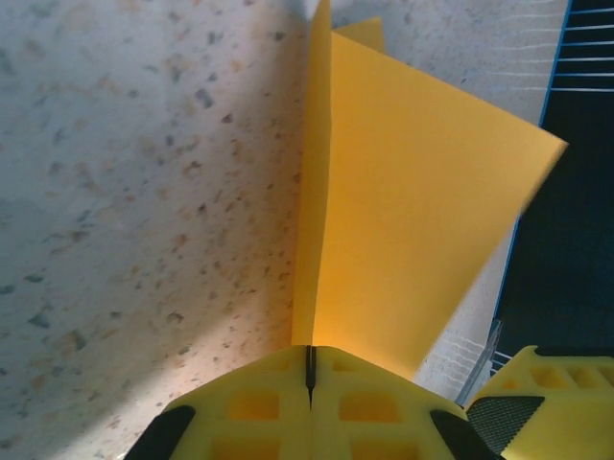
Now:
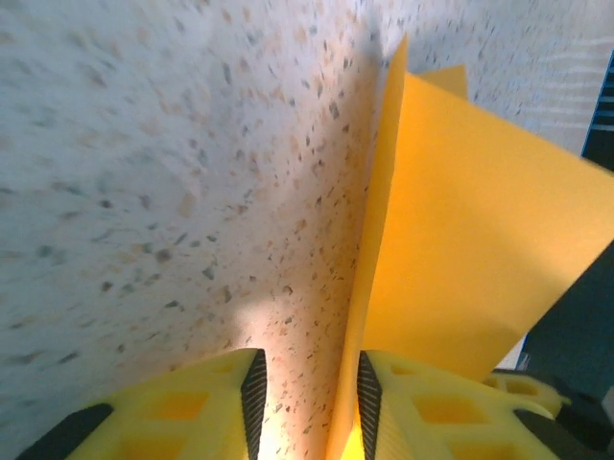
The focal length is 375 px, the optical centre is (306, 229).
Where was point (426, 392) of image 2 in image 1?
on the gripper
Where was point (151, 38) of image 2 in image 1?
out of view
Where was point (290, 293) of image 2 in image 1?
[179, 321]
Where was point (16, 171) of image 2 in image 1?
out of view
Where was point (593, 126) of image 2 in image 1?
[551, 89]
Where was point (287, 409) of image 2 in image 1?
hidden
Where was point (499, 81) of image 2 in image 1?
[436, 48]
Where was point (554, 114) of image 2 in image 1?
[506, 79]
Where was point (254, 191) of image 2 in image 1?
[94, 211]
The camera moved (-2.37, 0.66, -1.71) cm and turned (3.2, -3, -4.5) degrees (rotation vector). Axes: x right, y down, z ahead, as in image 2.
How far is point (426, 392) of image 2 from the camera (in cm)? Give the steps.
Same point in image 1: it moves with the camera, so can't triangulate
Estimated depth ≈ 6.9 cm
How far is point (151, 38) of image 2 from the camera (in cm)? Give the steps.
Same point in image 1: out of view, so can't triangulate
Estimated depth ≈ 6.3 cm
